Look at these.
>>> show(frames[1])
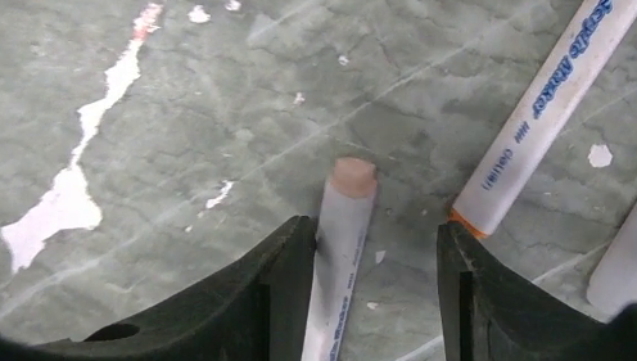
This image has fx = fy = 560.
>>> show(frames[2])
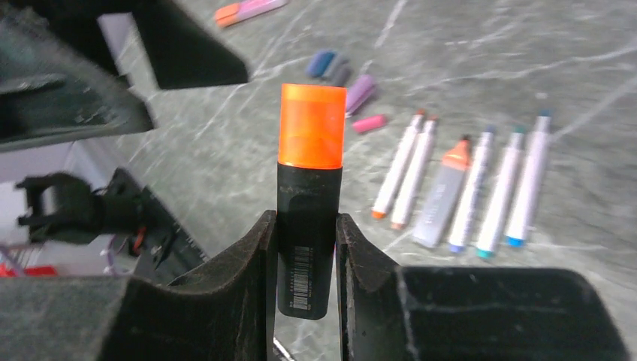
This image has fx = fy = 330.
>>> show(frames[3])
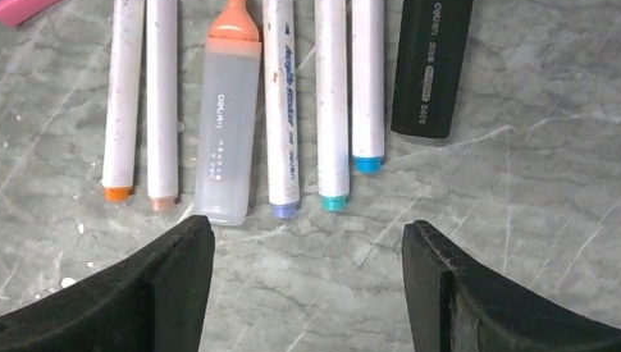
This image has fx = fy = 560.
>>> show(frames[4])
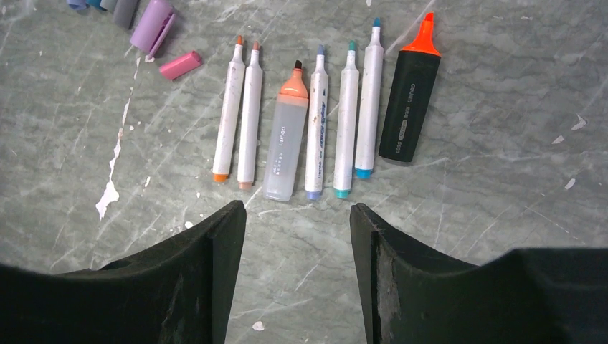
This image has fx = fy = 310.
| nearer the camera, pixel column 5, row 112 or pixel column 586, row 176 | pixel column 586, row 176 |
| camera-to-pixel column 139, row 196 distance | 272 mm |
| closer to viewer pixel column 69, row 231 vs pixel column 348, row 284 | pixel column 348, row 284 |
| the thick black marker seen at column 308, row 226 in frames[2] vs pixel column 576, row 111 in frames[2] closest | the thick black marker seen at column 308, row 226 in frames[2] |
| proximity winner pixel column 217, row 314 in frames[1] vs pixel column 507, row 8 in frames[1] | pixel column 217, row 314 in frames[1] |
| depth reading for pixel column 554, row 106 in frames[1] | 128 mm |
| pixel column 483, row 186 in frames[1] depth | 144 mm |
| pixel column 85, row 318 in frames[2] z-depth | 32 mm |
